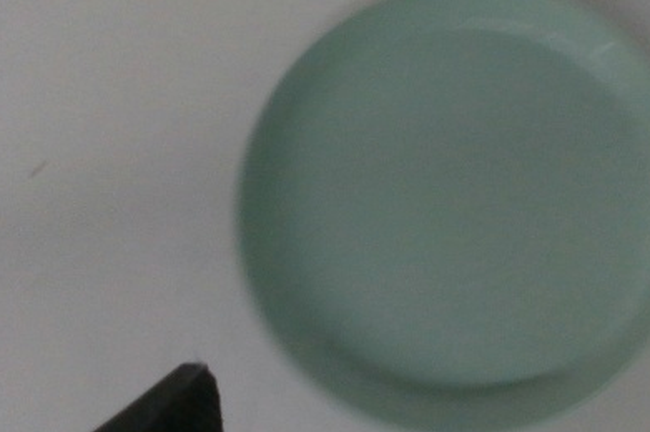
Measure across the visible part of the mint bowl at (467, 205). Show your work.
True size ≈ 18.6 cm
Opposite edges: (339, 23), (597, 389)
Apparent size = √((597 − 339)² + (389 − 23)²) = 448 px
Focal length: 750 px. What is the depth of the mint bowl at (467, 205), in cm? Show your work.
Distance from the camera = focal length × true size ÷ apparent size = 750 × 18.6 ÷ 448 = 31.1 cm
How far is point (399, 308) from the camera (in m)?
0.315
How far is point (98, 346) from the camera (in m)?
0.323
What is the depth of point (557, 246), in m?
0.314
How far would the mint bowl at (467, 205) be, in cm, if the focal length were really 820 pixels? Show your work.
Distance from the camera = focal length × true size ÷ apparent size = 820 × 18.6 ÷ 448 = 34.0 cm
